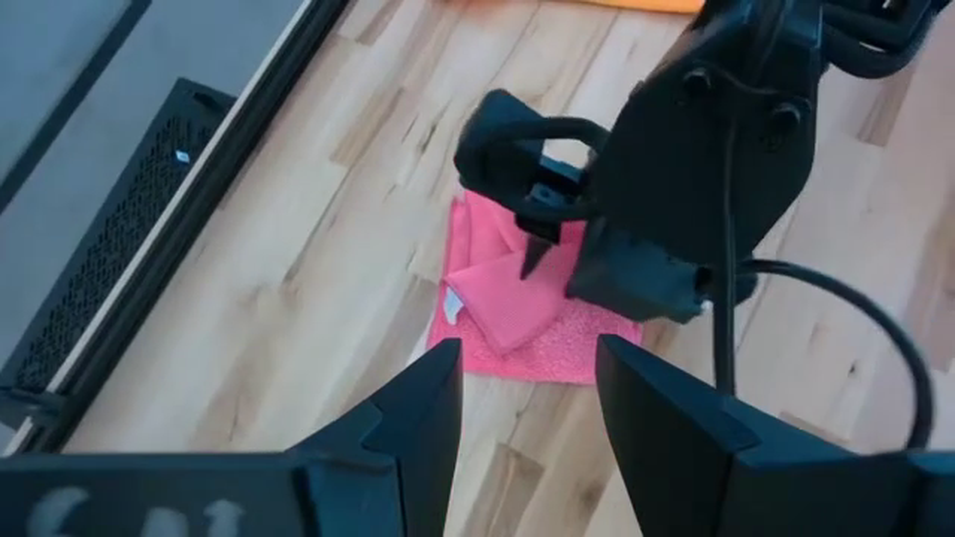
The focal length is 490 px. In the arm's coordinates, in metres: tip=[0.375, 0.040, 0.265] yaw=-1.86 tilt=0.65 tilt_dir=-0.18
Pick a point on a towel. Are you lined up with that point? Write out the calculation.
Towel: pixel (528, 330)
Spot straight below the gripper: (527, 401)
Offset right in the image ≈ 0.003 m
Offset up in the image ≈ 0.051 m
Image right, in the arm's axes = (cos(yaw), sin(yaw)) = (cos(-1.86), sin(-1.86)) = (-0.285, -0.958)
Image up, in the arm's axes = (-sin(yaw), cos(yaw)) = (0.958, -0.285)
Move = offset right * image right + offset up * image up = 0.003 * (-0.285, -0.958) + 0.051 * (0.958, -0.285) = (0.048, -0.017) m
Target = tip + move = (0.375, 0.040) + (0.048, -0.017) = (0.423, 0.023) m
Length of the move = sqrt(0.048^2 + (-0.017)^2) = 0.051 m
Lined up (within 0.02 m)? 0.051 >= 0.02, so no
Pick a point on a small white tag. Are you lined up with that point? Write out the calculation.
Small white tag: pixel (452, 300)
Spot straight below the gripper: (527, 401)
Offset right in the image ≈ -0.057 m
Offset up in the image ≈ 0.078 m
Image right, in the arm's axes = (cos(yaw), sin(yaw)) = (cos(-1.86), sin(-1.86)) = (-0.285, -0.958)
Image up, in the arm's axes = (-sin(yaw), cos(yaw)) = (0.958, -0.285)
Move = offset right * image right + offset up * image up = -0.057 * (-0.285, -0.958) + 0.078 * (0.958, -0.285) = (0.091, 0.032) m
Target = tip + move = (0.375, 0.040) + (0.091, 0.032) = (0.466, 0.072) m
Length of the move = sqrt(0.091^2 + 0.032^2) = 0.096 m
Lined up (within 0.02 m)? 0.096 >= 0.02, so no
